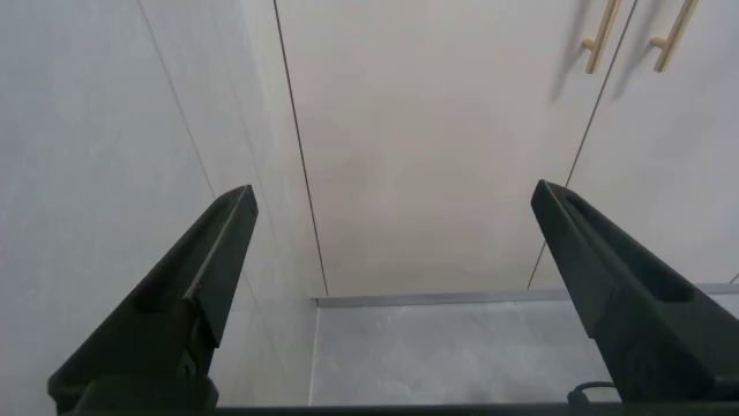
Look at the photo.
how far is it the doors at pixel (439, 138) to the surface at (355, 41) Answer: Measured point to point, the doors at pixel (439, 138) and the surface at (355, 41) are 0.167 m apart.
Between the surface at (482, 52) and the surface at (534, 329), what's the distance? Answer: The surface at (482, 52) and the surface at (534, 329) are 0.613 m apart.
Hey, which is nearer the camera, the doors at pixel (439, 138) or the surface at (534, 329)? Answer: From the camera's viewpoint, the closer of the doors at pixel (439, 138) and the surface at (534, 329) is the doors at pixel (439, 138).
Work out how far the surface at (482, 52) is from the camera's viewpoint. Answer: The surface at (482, 52) lies at roughly 0.429 m from the camera.
